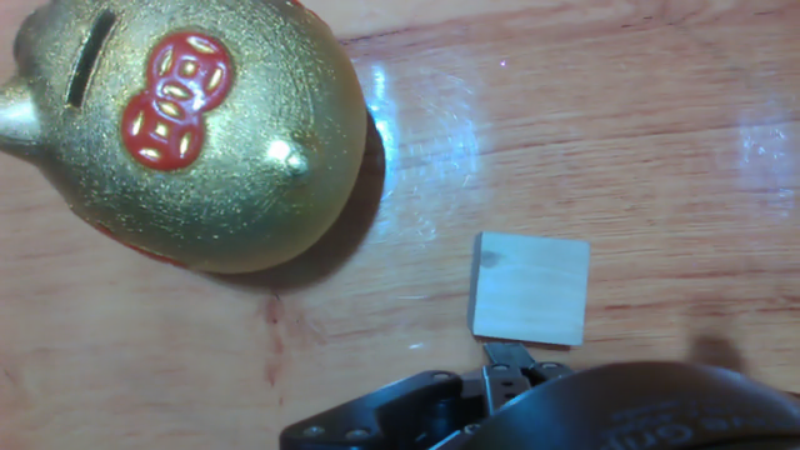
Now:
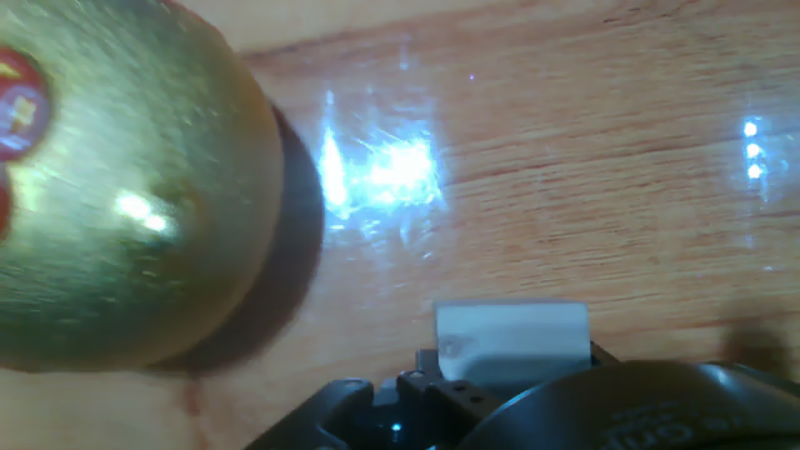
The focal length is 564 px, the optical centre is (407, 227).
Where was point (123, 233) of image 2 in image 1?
[272, 166]
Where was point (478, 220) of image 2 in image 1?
[509, 183]
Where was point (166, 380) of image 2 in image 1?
[256, 296]
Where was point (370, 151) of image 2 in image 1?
[426, 123]
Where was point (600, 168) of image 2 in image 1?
[611, 145]
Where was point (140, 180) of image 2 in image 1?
[285, 129]
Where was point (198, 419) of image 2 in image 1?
[275, 326]
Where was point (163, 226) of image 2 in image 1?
[298, 162]
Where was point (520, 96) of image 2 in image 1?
[550, 84]
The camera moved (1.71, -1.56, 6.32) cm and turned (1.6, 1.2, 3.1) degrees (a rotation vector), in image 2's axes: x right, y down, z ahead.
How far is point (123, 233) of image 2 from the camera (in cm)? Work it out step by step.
In image 1: (272, 166)
Lens distortion: small
With the camera's turn undone = (272, 166) rotated by (-1.6, -1.2, -3.1) degrees = (257, 189)
Parallax in x = 257 − 123 = 134 px
Pixels from centre = 257 − 407 = -150 px
Depth = (focal length × move right − pixels from centre × move ahead) ÷ parallax = (564 × 1.71 − (-150) × 6.32) ÷ 134 = (964.44 − (-948)) ÷ 134 = 1912.44 ÷ 134 = 14.3 cm
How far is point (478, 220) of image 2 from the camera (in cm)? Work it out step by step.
In image 1: (509, 183)
Lens distortion: small
With the camera's turn undone = (509, 183) rotated by (-1.6, -1.2, -3.1) degrees = (495, 194)
Parallax in y = 194 − 220 = -26 px
Pixels from centre = 194 − 227 = -33 px
Depth = (focal length × move down − pixels from centre × move ahead) ÷ parallax = (564 × (-1.56) − (-33) × 6.32) ÷ (-26) = (-879.84 − (-208.56)) ÷ (-26) = -671.28 ÷ (-26) = 25.8 cm
